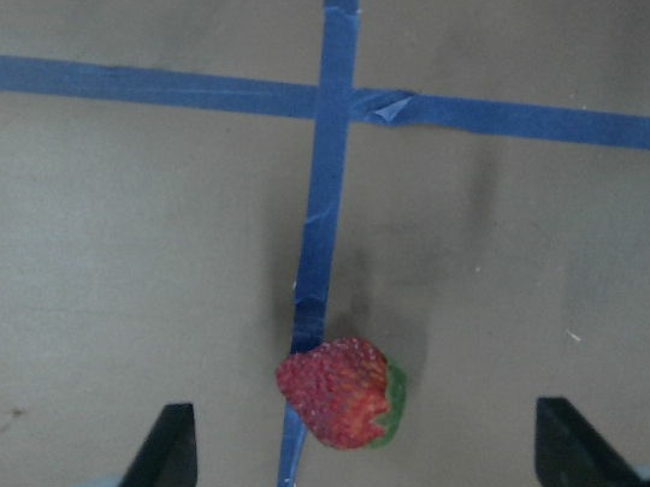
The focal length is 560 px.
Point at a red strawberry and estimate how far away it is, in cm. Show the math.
Pixel: (343, 387)
Opposite edges: (314, 348), (388, 440)
Size in pixels = sqrt((388 - 314)**2 + (440 - 348)**2) = 118 px
True size ~ 3.4 cm
Distance from the camera = focal length * true size / size in pixels = 560 * 3.4 / 118 = 16.1 cm
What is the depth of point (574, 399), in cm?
19.3
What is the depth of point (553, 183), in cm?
17.6
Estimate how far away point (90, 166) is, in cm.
16.9
